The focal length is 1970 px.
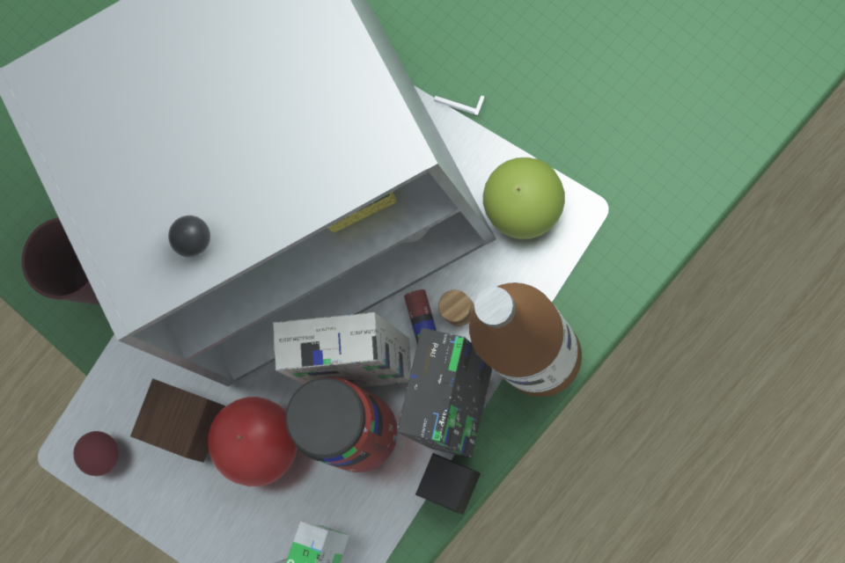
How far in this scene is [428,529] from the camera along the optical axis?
182.4 cm

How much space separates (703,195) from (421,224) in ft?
0.96

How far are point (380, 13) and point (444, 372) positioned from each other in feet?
1.39

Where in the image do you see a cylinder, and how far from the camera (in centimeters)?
(456, 307), 182.2 centimeters

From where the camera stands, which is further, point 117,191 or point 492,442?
point 492,442

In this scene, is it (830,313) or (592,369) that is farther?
(830,313)

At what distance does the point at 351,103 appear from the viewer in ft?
5.15

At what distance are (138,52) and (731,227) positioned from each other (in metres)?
1.34

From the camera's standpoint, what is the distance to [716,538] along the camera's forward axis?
8.871 ft

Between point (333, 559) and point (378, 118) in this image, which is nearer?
point (378, 118)

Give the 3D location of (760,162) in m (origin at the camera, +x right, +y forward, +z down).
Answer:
(0.312, 1.826, -0.110)

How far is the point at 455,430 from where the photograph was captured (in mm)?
1719

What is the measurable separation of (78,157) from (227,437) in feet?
1.06

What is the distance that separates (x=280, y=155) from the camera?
5.165 ft

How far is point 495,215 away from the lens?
70.94 inches

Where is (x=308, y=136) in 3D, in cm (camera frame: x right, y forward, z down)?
(-9.1, 157.3, -11.5)

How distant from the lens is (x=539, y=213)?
179.0 centimetres

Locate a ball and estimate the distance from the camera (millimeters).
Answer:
[189,236], 1542 millimeters

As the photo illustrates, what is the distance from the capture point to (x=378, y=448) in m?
1.78
